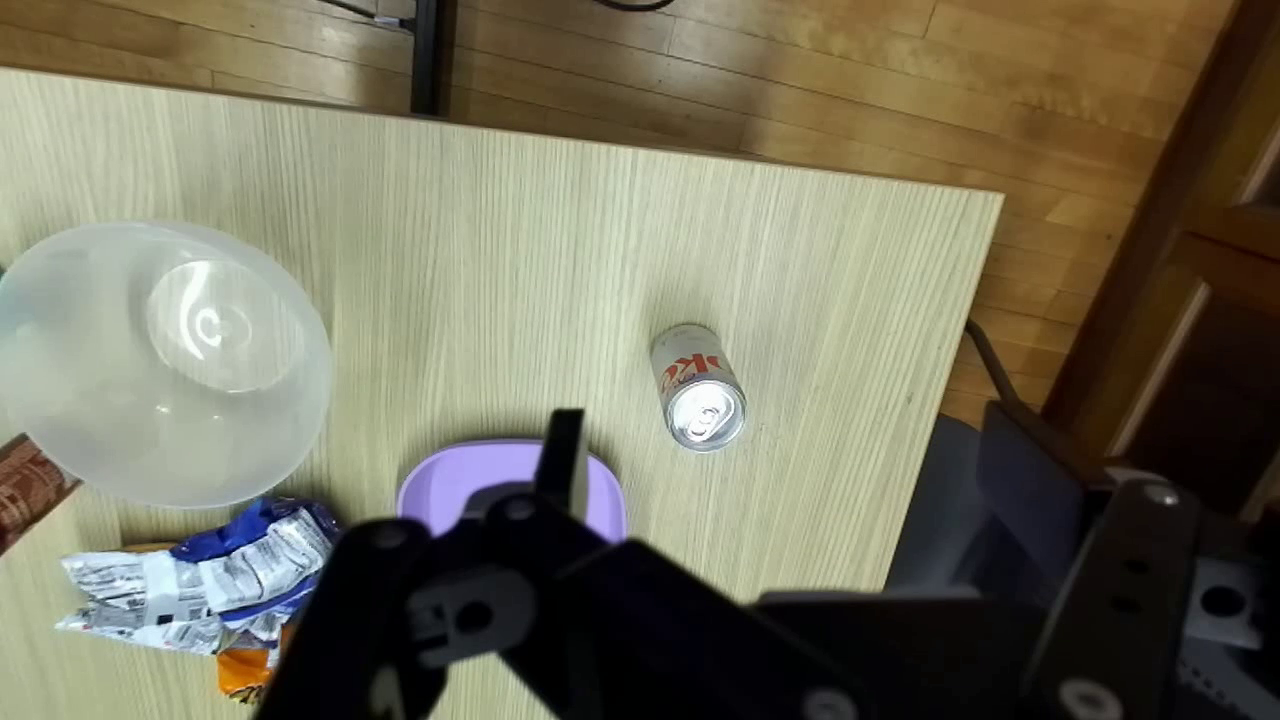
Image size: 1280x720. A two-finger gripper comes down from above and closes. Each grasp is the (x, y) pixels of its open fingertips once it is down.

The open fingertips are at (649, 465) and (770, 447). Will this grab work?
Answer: No

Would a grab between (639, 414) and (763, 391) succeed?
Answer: Yes

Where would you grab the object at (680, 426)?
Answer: [[649, 411], [752, 379]]

